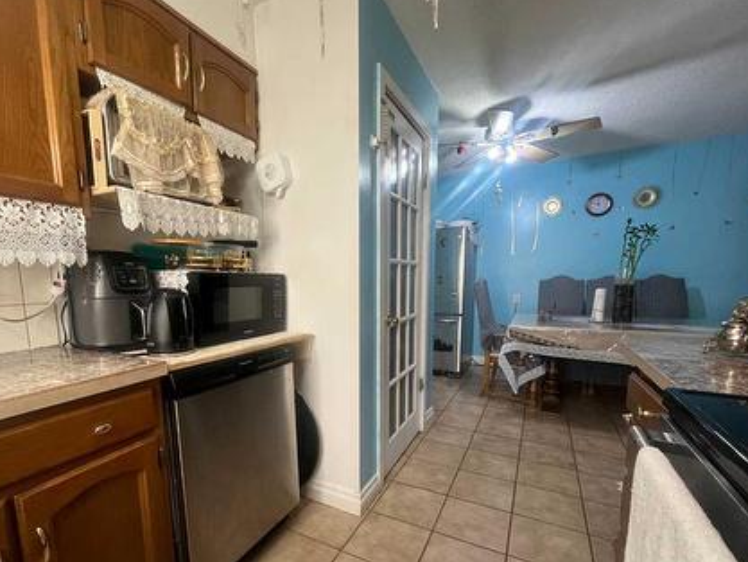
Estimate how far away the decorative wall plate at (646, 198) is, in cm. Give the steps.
Endpoints: (632, 197), (660, 197)
Actual size ≈ 27.5 cm
Size in the image = 660 - 632 = 28 px
Focal length ≈ 370 px
Distance = focal length · actual size / size in the image = 370 · 27.5 / 28 = 363.4 cm
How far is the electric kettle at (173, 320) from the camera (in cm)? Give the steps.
Endpoints: (170, 288), (170, 353)
Actual size ≈ 20.5 cm
Size in the image = 353 - 288 = 65 px
Distance = focal length · actual size / size in the image = 370 · 20.5 / 65 = 116.7 cm
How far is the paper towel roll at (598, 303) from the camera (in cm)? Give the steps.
Endpoints: (600, 287), (598, 323)
Actual size ≈ 28.1 cm
Size in the image = √((600 - 598)² + (323 - 287)²) = 36 px
Distance = focal length · actual size / size in the image = 370 · 28.1 / 36 = 288.8 cm
